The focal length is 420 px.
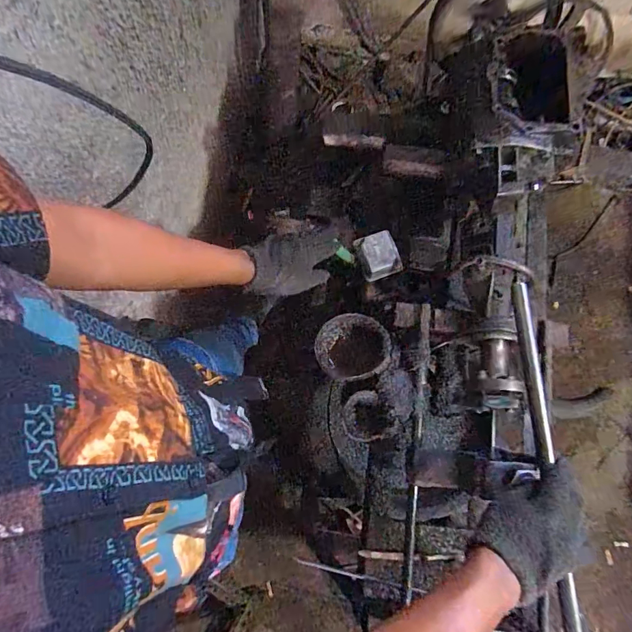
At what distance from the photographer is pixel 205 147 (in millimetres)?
1358

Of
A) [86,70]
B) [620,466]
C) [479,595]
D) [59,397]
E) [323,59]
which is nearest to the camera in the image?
[59,397]

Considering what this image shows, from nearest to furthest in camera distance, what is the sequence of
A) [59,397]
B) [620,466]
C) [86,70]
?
[59,397], [86,70], [620,466]

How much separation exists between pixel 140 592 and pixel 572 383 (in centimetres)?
145.4

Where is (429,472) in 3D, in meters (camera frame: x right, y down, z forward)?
(0.174, 0.242, 0.637)

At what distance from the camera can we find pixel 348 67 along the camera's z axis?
1692mm

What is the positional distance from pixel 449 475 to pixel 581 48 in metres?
1.537

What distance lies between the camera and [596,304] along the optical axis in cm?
148.3

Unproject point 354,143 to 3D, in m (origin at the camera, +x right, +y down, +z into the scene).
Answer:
(0.079, -0.358, 0.898)

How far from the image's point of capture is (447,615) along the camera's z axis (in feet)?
1.091

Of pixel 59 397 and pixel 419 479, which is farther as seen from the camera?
pixel 419 479

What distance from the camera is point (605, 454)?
4.453 feet

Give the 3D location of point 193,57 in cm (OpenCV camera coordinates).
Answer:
(-30.0, -62.6, 104.8)

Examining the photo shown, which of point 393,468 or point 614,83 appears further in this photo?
point 614,83

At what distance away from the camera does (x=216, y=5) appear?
3.663 feet

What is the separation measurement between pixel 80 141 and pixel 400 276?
23.97 inches

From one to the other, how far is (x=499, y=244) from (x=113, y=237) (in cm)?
54.4

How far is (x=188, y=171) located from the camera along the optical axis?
116.7cm

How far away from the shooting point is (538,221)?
2.815 feet

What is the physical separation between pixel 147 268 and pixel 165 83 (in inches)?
27.46

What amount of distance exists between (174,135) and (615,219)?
149.6cm

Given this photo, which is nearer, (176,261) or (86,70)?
(176,261)

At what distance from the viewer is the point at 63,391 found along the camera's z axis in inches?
9.31
